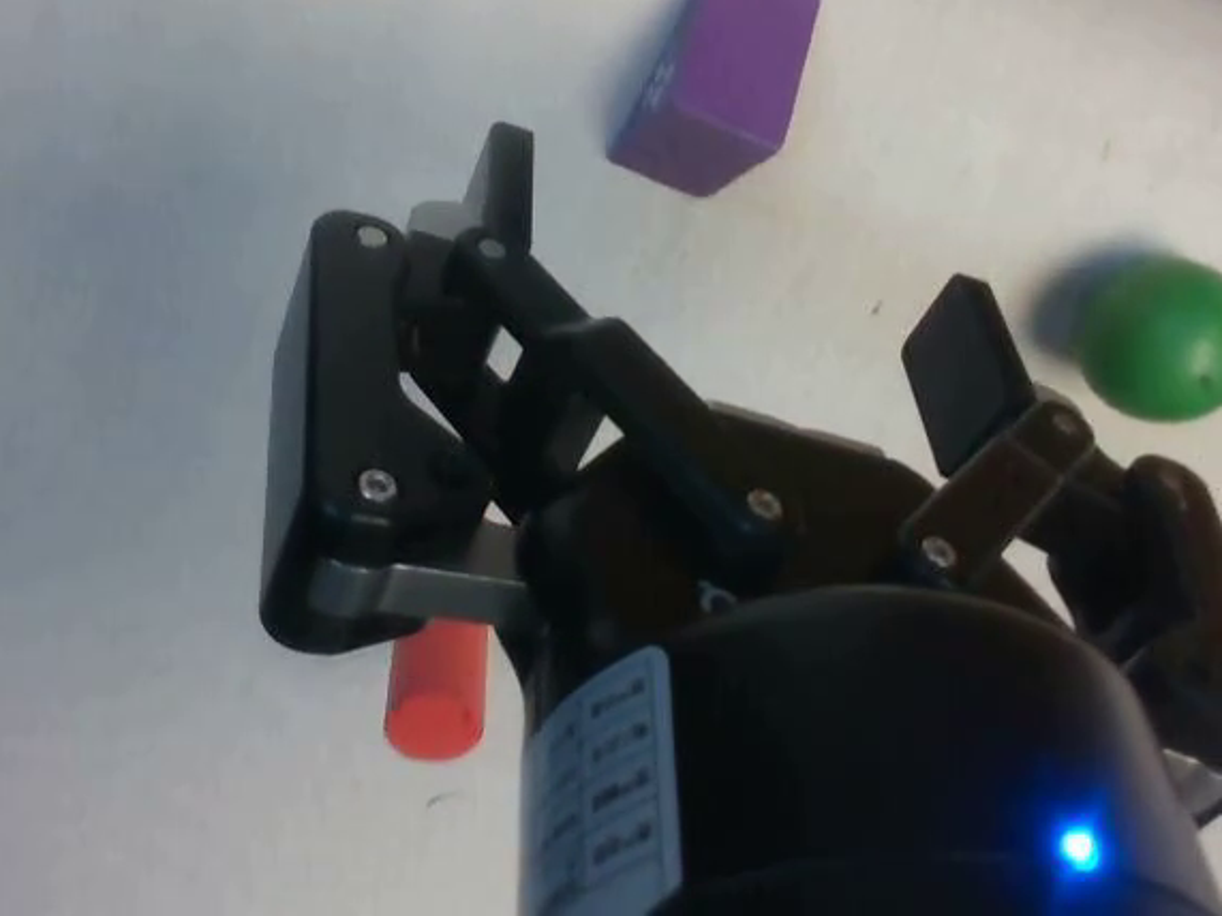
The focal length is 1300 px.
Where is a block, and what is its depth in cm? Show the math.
Pixel: (711, 114)
Edges: (664, 49), (791, 114)
Size in the image = √((791 − 664)² + (114 − 49)²) = 143 px
Physical size ≈ 3.3 cm
Distance from the camera = focal length × physical size / size in the image = 1300 × 3.3 / 143 = 30.0 cm
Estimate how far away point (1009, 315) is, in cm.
35.8
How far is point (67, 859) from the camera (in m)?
0.50
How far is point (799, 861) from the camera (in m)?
0.10
